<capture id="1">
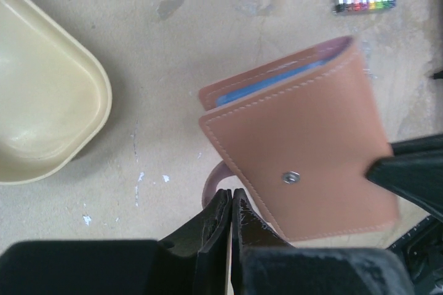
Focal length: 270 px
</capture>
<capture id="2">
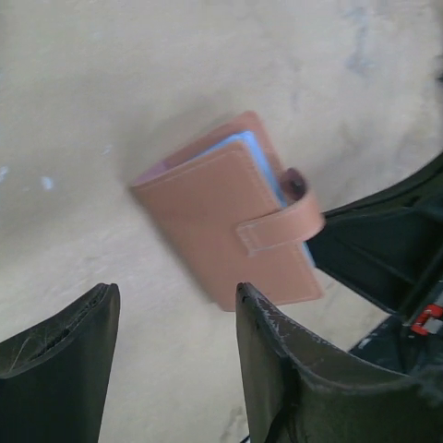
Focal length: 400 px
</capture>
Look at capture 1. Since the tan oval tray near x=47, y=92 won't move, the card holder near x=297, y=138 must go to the left in the image to meet it.
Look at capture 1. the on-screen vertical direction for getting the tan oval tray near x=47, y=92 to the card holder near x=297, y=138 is down
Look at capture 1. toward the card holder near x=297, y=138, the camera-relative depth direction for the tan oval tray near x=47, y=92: closer
